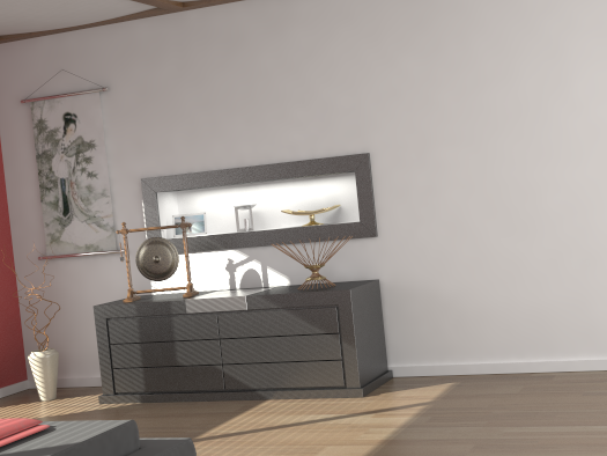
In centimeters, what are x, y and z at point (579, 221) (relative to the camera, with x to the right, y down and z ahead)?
(156, -4, 573)

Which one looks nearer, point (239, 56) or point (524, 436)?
point (524, 436)

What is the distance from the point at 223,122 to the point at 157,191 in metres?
0.65

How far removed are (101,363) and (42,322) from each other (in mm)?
1030

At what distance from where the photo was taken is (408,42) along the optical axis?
6058 mm

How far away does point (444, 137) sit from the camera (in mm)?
6009

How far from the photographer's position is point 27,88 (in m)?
7.14

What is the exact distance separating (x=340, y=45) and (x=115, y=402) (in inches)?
101

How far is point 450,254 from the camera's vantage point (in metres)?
6.04

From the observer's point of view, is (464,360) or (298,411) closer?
(298,411)

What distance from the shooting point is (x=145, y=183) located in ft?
22.3

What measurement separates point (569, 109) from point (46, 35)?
3405 millimetres

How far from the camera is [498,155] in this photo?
5890 mm

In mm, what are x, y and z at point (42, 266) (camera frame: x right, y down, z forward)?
(-1805, 269, 7194)

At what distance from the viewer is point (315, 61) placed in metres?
6.30

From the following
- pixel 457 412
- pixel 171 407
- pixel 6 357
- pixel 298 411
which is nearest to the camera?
pixel 457 412

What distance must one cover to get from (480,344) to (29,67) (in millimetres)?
3595

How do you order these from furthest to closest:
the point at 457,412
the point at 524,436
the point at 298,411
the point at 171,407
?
the point at 171,407 → the point at 298,411 → the point at 457,412 → the point at 524,436

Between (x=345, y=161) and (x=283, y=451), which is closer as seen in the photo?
(x=283, y=451)

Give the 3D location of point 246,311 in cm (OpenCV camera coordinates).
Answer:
(-33, 49, 599)

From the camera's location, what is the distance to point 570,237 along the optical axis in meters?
5.76

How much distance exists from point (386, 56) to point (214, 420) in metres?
2.35

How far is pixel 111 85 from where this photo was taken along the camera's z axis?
688 cm
